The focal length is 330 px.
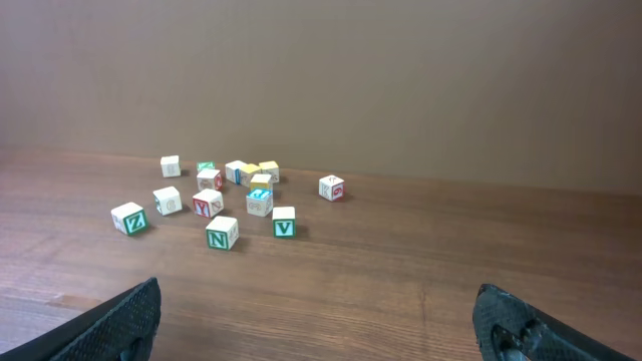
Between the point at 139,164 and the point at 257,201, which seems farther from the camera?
the point at 139,164

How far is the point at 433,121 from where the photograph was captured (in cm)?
57.6

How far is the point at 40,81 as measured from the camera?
2.177ft

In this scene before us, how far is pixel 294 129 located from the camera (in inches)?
24.54

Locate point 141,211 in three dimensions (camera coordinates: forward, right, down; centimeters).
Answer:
(44.9, -24.4, 4.3)

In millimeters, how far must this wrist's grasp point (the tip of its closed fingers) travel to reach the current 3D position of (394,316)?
263

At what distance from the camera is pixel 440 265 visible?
39.6 centimetres

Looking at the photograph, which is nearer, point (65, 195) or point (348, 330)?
point (348, 330)

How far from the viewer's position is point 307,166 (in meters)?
0.652

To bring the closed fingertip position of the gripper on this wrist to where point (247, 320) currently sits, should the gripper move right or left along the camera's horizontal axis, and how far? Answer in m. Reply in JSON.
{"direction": "left", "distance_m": 0.068}

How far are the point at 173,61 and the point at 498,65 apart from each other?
0.567m

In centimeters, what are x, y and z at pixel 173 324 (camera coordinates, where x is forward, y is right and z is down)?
(30.9, -13.8, 13.8)

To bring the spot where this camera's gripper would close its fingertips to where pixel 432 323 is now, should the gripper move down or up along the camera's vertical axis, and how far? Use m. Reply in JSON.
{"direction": "down", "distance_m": 0.106}

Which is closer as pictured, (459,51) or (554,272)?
(554,272)

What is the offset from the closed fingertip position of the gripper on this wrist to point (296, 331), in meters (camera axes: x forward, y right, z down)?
(0.211, -0.020, 0.108)

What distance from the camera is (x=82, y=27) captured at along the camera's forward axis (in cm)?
60.1

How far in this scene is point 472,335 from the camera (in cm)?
30.5

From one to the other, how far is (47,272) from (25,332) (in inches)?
3.53

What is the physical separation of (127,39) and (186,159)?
24.7cm

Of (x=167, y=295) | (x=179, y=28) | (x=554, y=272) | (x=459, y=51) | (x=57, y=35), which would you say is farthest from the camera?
(x=57, y=35)

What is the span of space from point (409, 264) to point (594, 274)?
21.8 cm

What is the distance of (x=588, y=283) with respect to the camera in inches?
14.62

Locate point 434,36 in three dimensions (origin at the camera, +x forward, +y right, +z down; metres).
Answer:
(0.518, 0.187, -0.229)

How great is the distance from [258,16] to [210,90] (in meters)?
0.164

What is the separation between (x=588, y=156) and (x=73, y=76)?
3.210 feet

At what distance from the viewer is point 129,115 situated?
2.184 feet

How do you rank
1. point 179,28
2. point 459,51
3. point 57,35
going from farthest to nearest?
1. point 57,35
2. point 179,28
3. point 459,51
